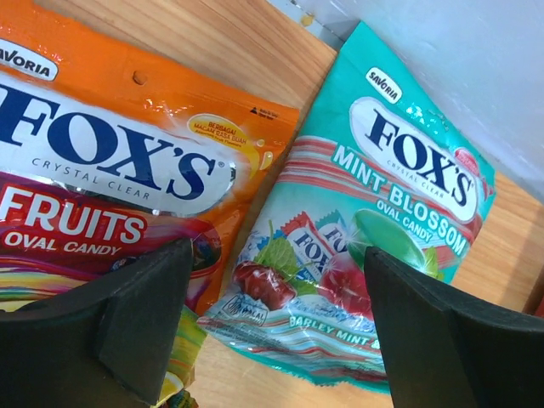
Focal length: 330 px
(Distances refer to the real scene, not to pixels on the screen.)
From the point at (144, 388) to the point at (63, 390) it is 1.6 inches.
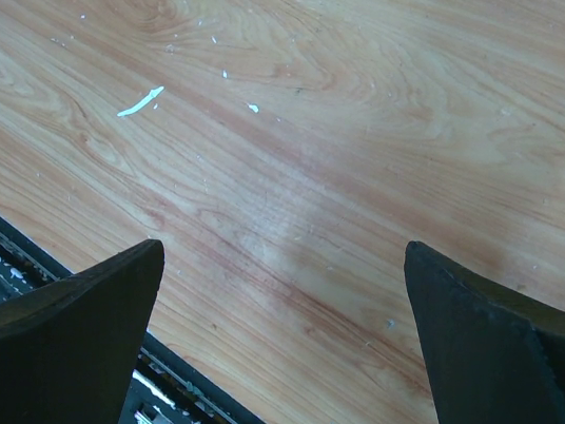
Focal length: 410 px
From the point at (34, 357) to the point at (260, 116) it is 6.2 inches.
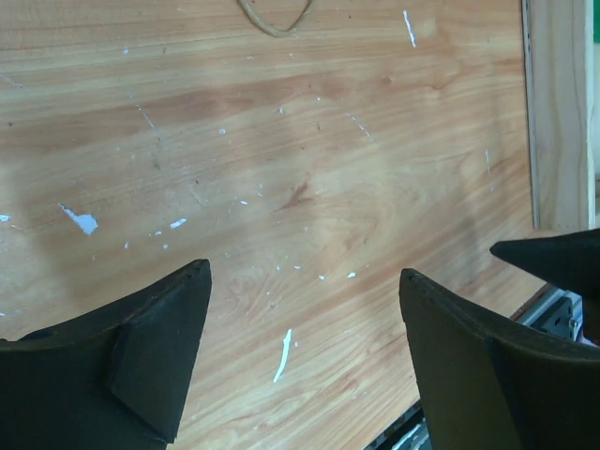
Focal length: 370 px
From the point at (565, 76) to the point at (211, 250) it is 14.4 inches.
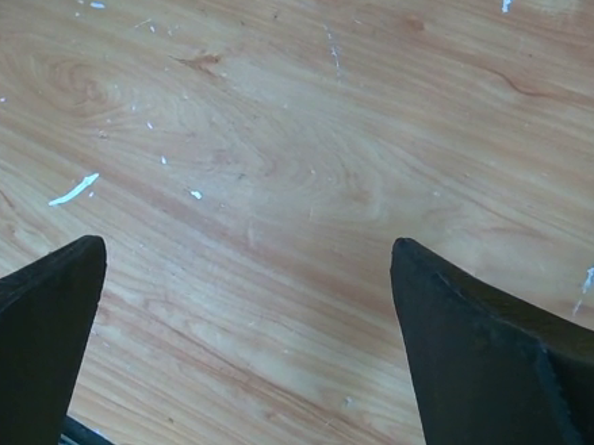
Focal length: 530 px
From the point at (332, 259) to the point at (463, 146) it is 3.3 inches.
